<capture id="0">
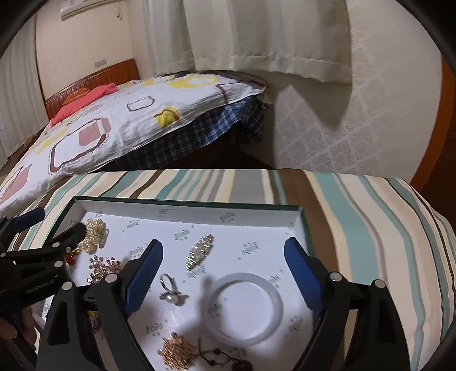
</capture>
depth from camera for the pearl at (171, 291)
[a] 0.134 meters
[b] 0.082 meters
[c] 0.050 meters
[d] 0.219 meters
a
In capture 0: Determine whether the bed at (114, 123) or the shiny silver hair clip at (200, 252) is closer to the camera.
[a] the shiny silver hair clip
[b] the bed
a
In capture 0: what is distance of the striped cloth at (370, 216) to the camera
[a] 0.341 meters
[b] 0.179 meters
b
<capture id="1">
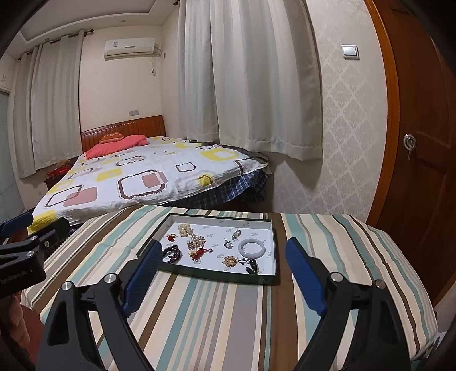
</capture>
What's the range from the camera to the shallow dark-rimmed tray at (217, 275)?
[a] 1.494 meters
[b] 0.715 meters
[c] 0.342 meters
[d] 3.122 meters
c
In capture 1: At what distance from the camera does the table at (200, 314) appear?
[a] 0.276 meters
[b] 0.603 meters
a
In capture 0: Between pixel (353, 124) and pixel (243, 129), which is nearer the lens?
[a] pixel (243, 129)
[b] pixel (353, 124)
b
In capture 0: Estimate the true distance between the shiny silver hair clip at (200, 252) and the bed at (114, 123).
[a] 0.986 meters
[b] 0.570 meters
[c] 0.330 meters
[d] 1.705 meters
b
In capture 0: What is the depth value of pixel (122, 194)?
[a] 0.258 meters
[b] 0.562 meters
a
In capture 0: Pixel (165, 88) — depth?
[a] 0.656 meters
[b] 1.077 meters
a
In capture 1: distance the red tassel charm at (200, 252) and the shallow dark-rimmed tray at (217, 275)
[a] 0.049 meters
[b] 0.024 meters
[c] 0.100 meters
c
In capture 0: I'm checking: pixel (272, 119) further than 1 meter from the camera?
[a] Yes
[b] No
b
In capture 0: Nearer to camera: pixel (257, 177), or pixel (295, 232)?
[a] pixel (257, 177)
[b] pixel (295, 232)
b
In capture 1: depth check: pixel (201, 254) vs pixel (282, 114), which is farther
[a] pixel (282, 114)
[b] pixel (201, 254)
a
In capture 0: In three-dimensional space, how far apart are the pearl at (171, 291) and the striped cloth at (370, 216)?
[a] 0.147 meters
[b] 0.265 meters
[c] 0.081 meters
b
